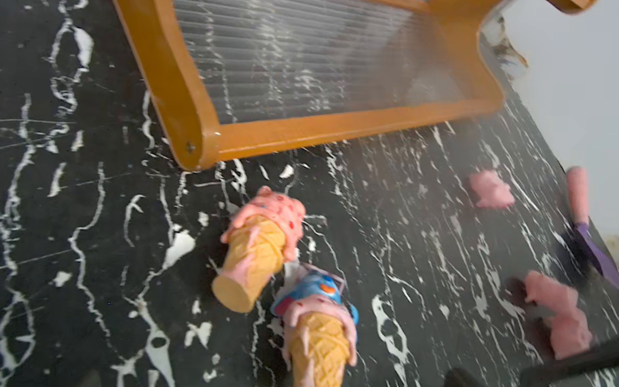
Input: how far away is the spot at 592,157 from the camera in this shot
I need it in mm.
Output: 686 mm.
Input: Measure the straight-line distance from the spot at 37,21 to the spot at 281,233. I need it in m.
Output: 0.178 m.
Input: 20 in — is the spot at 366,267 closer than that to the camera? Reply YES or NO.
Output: YES.
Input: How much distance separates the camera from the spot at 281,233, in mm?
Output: 185 mm.
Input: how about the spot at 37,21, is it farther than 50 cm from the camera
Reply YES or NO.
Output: NO.
